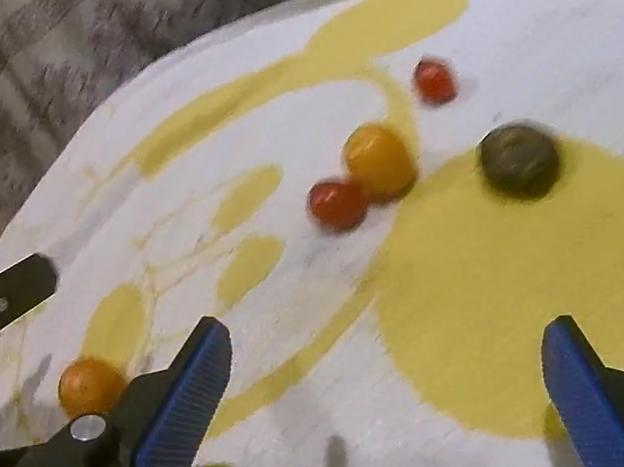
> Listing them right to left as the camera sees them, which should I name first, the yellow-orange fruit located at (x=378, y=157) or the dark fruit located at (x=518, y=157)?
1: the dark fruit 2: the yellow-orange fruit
1
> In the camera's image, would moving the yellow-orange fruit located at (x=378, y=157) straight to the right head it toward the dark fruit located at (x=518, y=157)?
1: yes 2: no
1
